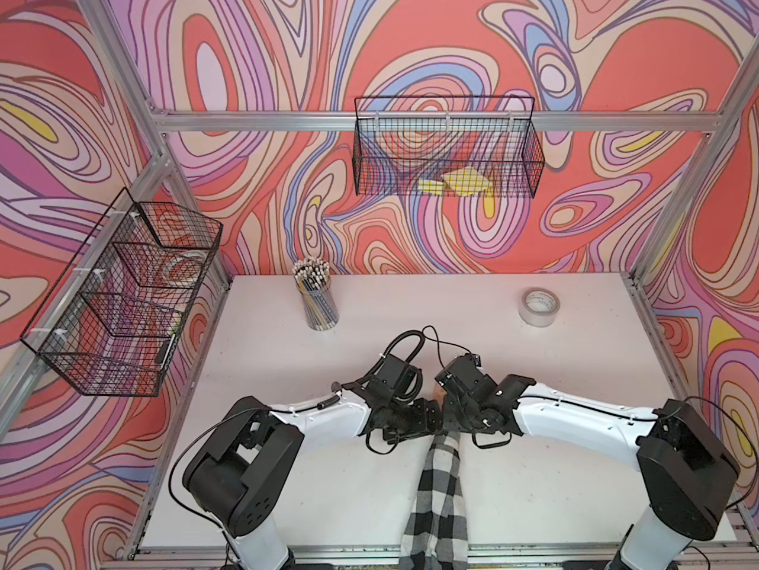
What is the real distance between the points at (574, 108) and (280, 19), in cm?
61.0
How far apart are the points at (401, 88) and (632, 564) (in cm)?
93.8
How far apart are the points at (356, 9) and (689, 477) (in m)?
0.89
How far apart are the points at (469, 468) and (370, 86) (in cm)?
80.9
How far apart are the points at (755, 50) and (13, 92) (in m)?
1.24
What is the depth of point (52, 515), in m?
0.68
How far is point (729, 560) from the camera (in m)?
0.79
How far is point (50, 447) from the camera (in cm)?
67.3
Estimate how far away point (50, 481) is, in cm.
67.2
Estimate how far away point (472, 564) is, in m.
0.78
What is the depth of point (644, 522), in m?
0.56
